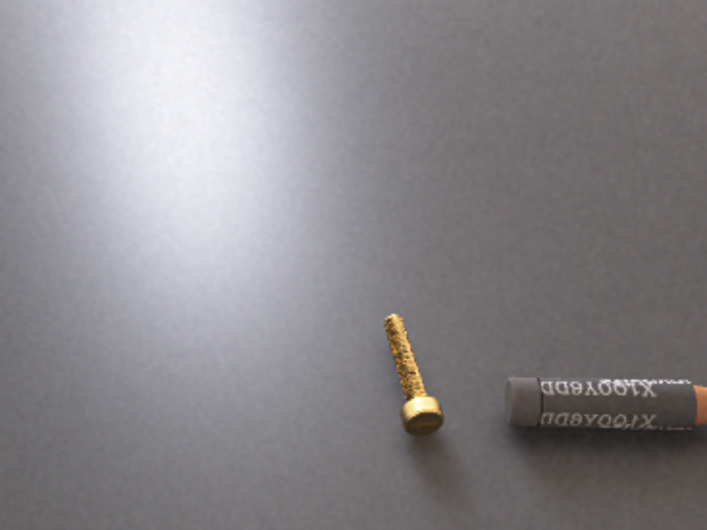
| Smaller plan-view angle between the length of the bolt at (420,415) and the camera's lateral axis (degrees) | 80 |
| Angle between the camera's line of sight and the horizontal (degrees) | 38 |
